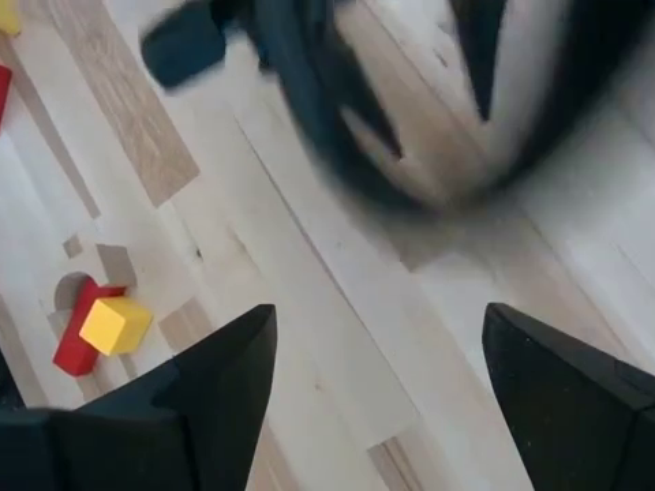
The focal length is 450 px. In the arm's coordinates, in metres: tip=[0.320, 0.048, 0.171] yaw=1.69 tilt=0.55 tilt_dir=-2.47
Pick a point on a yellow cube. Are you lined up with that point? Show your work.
Yellow cube: at (118, 322)
Where the gripper would land: (444, 306)
Gap right in the picture ≈ -0.215 m
Gap up in the picture ≈ -0.014 m
Picture right, in the arm's axes = (cos(yaw), sin(yaw)) = (cos(1.69), sin(1.69)) = (-0.119, 0.993)
Picture up, in the arm's axes = (-sin(yaw), cos(yaw)) = (-0.993, -0.119)
Move = gap right × picture right + gap up × picture up = -0.215 × (-0.119, 0.993) + (-0.014) × (-0.993, -0.119) = (0.039, -0.212) m
Target = tip + move = (0.320, 0.048) + (0.039, -0.212) = (0.359, -0.164) m
Distance to move = √(0.039² + (-0.212)²) = 0.216 m
Lined up (within 0.02 m)? 0.216 ≥ 0.02, so no
